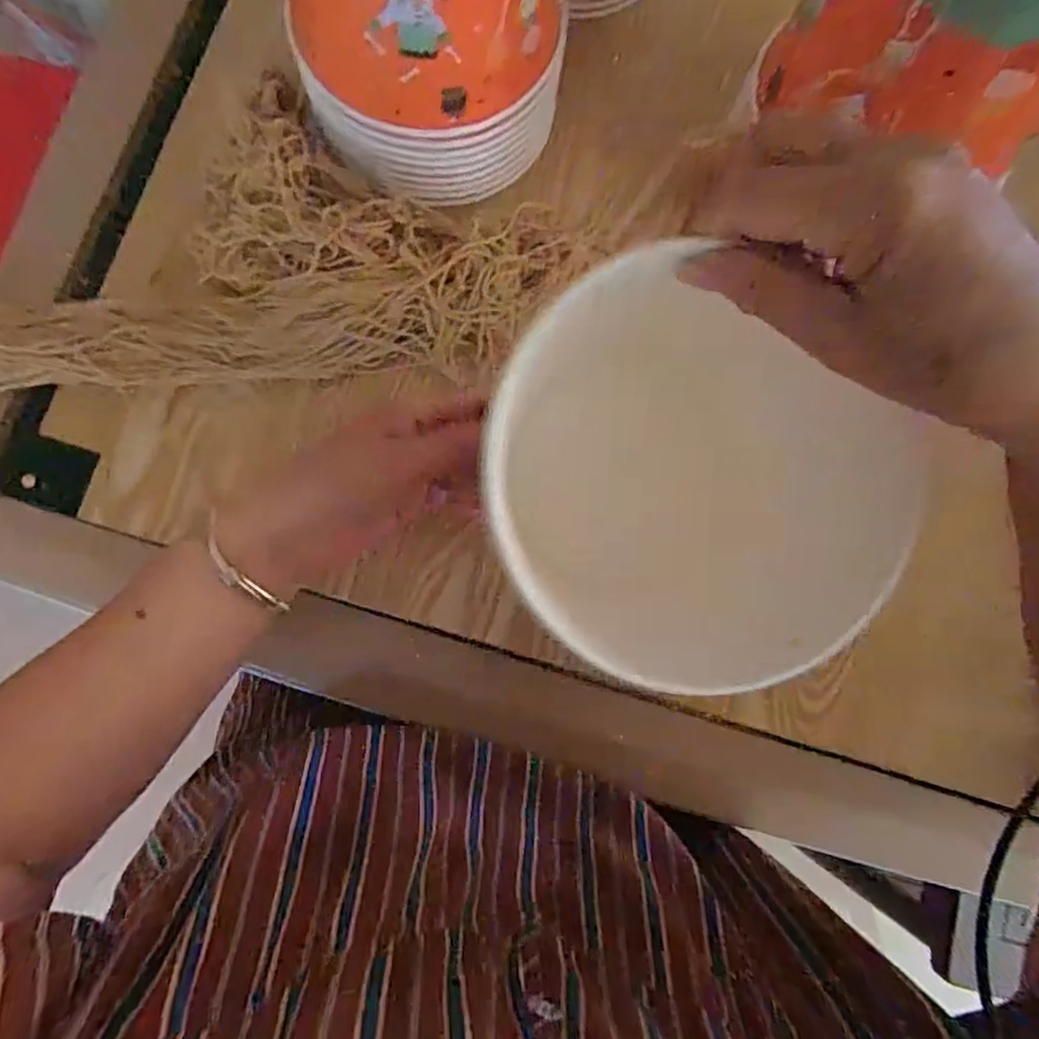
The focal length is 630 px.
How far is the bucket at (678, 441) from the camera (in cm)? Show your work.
Edges: (518, 344), (862, 630)
True size ≈ 20.2 cm
Size in the image = √((862 − 518)² + (630 − 344)²) = 447 px
Depth = focal length × true size / size in the image = 630 × 20.2 / 447 = 28.5 cm
